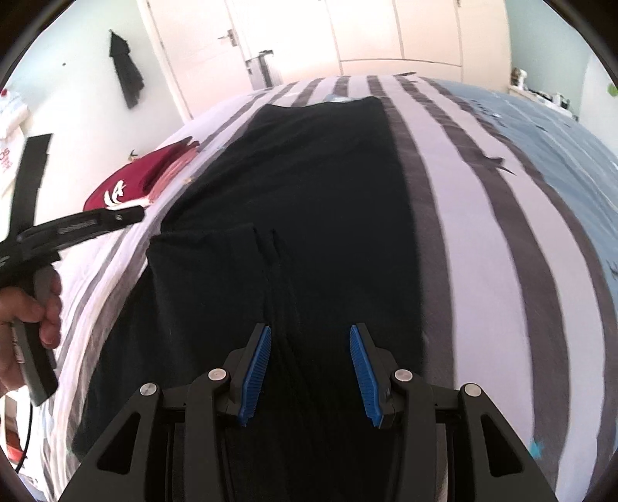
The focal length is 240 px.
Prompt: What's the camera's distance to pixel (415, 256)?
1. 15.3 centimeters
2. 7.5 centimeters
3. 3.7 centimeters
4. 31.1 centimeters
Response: 1

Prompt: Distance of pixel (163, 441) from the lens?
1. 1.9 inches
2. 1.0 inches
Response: 1

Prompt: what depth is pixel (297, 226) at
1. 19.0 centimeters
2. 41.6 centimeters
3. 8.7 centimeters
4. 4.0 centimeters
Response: 1

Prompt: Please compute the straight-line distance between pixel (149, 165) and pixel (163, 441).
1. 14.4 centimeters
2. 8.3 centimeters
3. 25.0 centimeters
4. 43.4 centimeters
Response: 4

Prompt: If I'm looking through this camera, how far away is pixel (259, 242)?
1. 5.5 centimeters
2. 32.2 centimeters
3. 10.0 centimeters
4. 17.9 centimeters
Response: 4

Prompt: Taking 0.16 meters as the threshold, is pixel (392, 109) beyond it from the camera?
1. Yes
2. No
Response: 1

